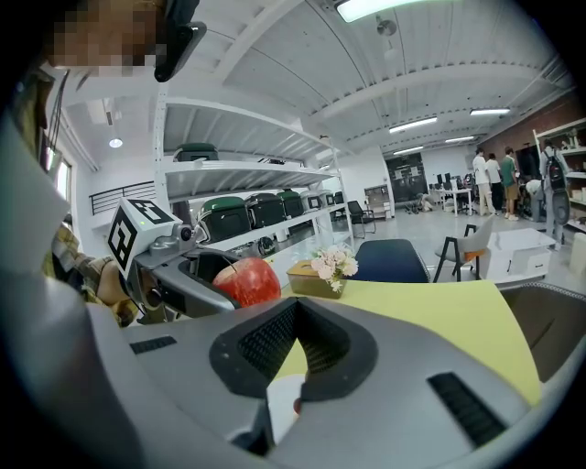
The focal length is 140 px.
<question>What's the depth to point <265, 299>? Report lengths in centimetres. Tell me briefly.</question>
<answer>Point <265, 299> has a depth from the camera of 11.4 centimetres.</answer>
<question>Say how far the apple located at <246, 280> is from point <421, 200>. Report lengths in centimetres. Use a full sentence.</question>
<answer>The 3D distance between the apple located at <246, 280> and point <421, 200> comes to 611.8 centimetres.</answer>
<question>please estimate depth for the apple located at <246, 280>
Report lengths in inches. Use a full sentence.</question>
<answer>The apple located at <246, 280> is at a depth of 4.5 inches.</answer>
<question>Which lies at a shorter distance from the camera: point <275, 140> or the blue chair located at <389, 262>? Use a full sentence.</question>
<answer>Between point <275, 140> and the blue chair located at <389, 262>, the one closer to the camera is the blue chair located at <389, 262>.</answer>
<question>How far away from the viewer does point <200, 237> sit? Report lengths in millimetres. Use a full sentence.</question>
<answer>From the viewpoint of this photo, point <200, 237> is 693 millimetres away.</answer>
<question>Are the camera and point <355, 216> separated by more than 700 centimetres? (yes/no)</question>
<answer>no</answer>
